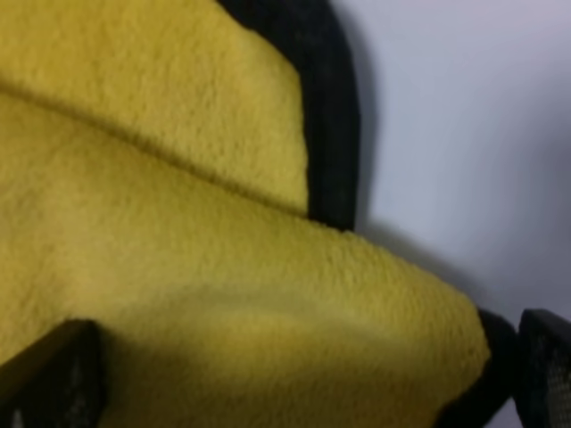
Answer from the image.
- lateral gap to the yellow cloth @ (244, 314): Left 1.2 cm
